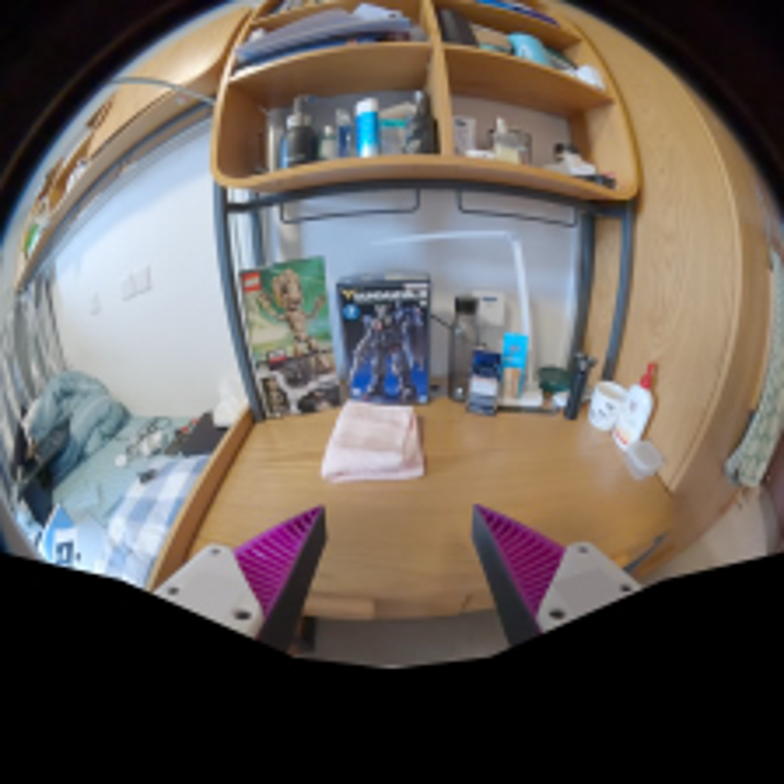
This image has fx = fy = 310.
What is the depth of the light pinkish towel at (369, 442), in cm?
59.2
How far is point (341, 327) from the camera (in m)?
0.648
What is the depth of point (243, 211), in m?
0.552
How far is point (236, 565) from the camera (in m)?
0.085
